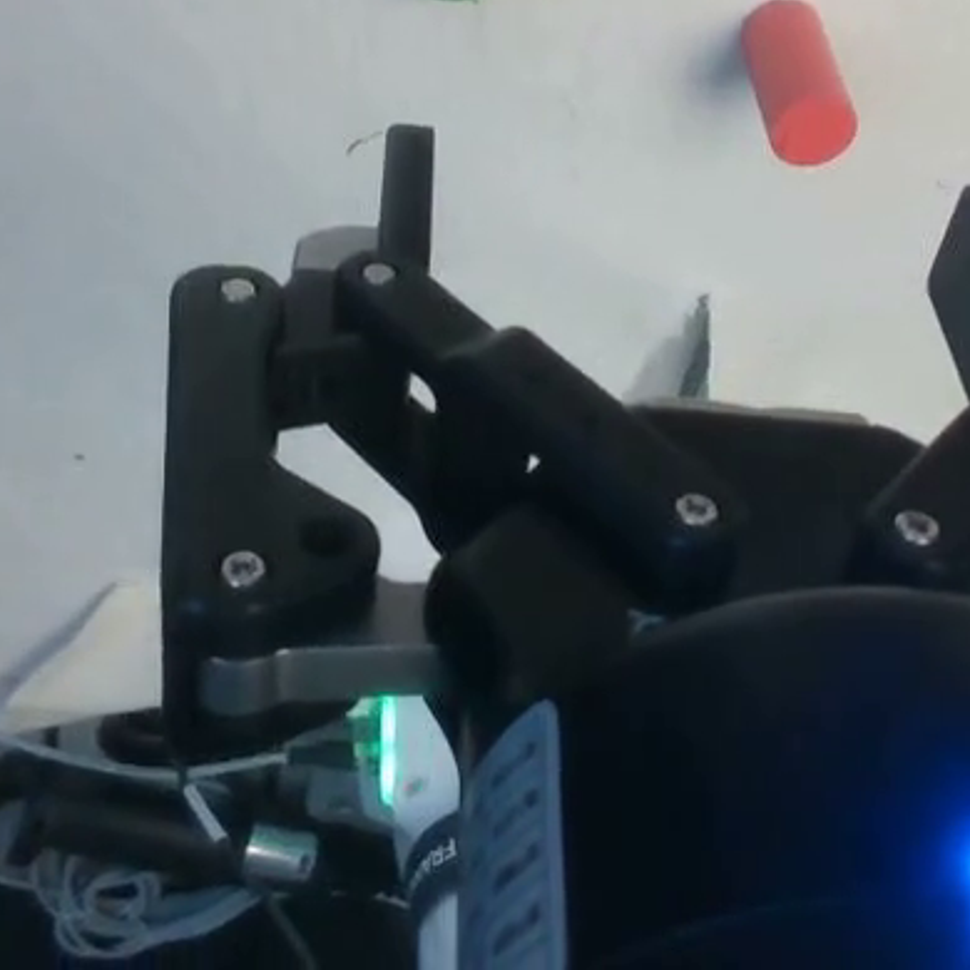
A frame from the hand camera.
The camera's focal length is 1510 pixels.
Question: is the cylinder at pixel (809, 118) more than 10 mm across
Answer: yep

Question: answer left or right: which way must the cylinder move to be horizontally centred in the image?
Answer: left

